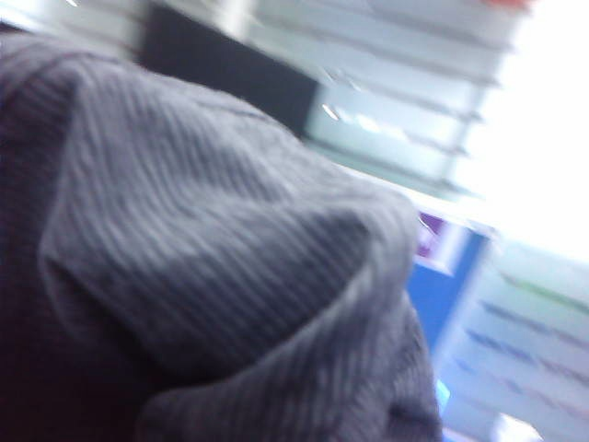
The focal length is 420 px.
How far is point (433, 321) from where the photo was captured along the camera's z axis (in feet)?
2.269

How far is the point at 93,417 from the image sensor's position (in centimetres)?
7.7

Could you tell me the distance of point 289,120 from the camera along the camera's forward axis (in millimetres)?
566

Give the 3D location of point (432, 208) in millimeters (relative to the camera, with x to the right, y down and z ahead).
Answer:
(206, -21, 663)

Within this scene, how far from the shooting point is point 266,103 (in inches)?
21.09

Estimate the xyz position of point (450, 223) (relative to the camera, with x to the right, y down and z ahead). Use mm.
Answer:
(233, 2, 659)

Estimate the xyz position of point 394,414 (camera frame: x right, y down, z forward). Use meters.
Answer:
(0.018, 0.037, 0.081)

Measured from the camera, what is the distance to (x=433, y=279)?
2.225 feet

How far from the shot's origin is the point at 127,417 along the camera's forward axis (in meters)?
0.076

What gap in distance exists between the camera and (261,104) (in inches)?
20.95

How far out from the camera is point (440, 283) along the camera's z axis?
0.678m

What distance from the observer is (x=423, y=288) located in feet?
2.240
